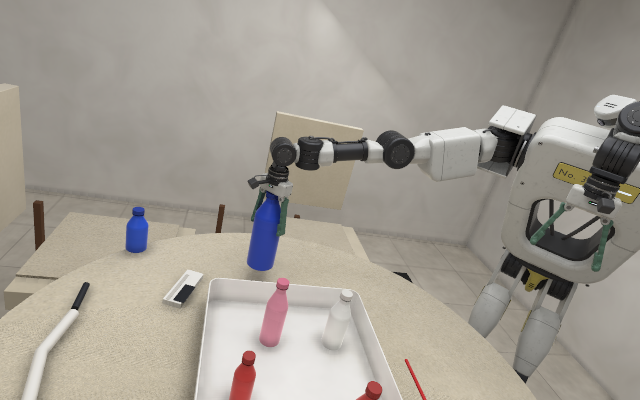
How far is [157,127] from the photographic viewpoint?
2.866m

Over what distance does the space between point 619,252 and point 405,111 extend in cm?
215.6

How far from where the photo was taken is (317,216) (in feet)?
11.239

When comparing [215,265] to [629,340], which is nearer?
[215,265]

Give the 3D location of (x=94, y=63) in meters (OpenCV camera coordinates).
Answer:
(-1.521, -0.921, 2.617)

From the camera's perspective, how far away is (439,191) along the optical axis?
353.8cm

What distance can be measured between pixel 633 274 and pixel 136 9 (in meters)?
3.506

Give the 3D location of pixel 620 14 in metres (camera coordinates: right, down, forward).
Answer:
(2.038, -1.258, 2.631)

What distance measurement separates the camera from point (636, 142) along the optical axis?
0.823m

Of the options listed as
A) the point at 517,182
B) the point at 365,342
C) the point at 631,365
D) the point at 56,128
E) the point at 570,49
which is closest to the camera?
the point at 365,342

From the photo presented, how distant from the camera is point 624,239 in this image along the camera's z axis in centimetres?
116.7

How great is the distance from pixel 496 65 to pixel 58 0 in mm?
3141

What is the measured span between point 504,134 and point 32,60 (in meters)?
2.887

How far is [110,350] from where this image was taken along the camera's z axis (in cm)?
92.7

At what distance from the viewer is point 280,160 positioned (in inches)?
44.44

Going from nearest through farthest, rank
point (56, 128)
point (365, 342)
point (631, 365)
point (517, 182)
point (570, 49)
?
point (365, 342), point (517, 182), point (631, 365), point (56, 128), point (570, 49)

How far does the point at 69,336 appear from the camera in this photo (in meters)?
0.935

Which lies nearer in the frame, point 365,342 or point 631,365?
point 365,342

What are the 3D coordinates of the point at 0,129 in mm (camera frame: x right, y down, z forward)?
(-1196, -264, 1452)

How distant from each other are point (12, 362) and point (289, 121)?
1.705 meters

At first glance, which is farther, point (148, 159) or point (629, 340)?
point (148, 159)

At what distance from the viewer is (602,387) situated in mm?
2395

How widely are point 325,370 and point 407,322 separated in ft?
1.287
